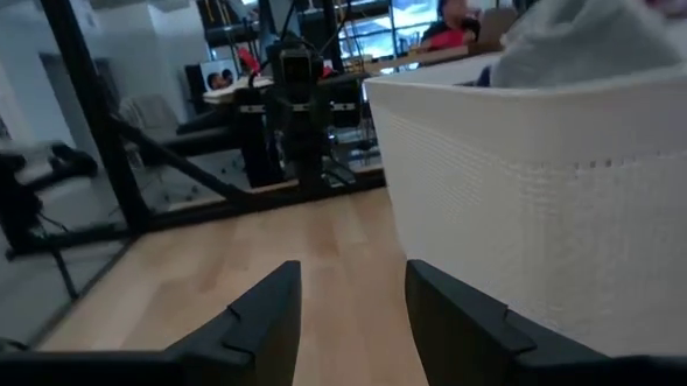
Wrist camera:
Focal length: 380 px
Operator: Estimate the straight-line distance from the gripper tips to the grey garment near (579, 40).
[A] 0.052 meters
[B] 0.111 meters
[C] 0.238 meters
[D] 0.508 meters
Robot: C
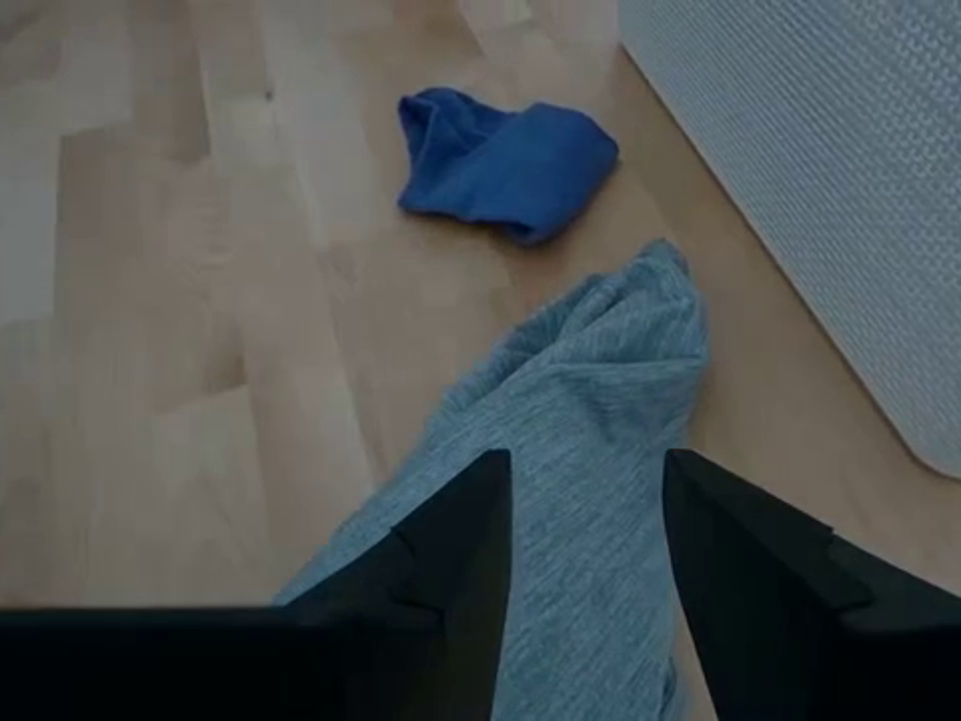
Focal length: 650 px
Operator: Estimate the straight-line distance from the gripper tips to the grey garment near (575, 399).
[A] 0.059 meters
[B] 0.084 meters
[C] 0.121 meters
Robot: C
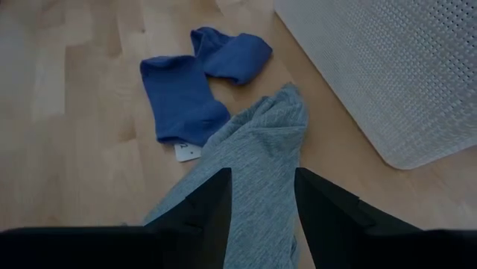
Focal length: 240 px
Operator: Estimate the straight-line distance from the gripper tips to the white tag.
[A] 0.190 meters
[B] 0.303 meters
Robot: A
